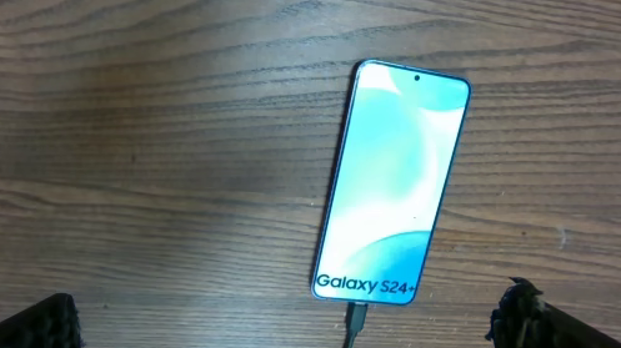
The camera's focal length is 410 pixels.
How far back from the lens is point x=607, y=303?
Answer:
About 33.9 cm.
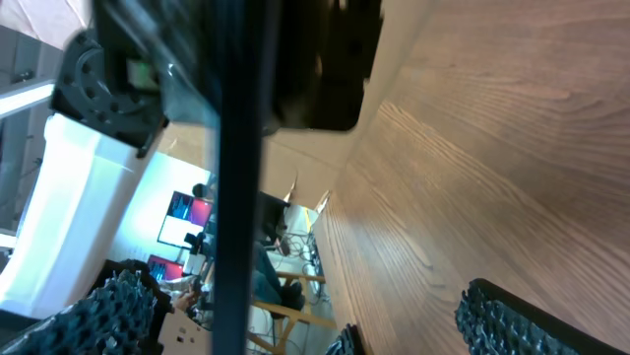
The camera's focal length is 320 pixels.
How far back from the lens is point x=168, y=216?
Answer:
About 313.8 cm.
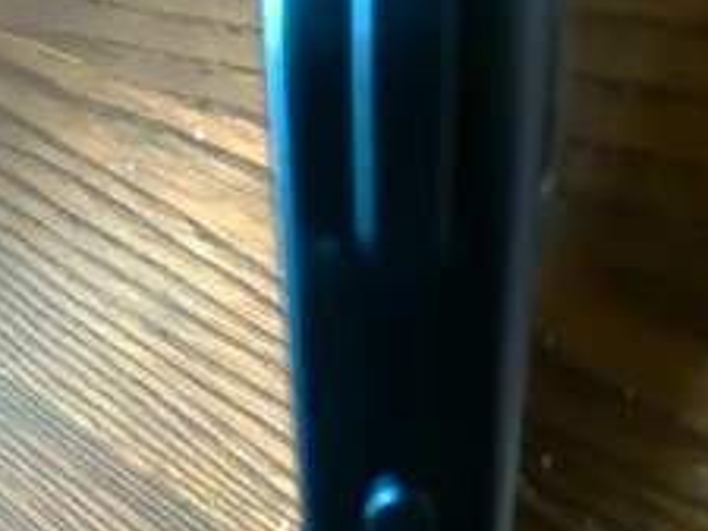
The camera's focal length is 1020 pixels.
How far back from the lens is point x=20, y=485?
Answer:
About 22.8 cm.
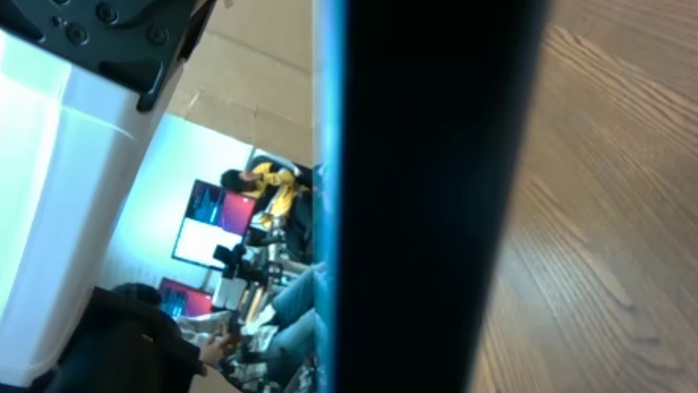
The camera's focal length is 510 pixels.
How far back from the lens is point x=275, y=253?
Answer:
About 277.2 cm.
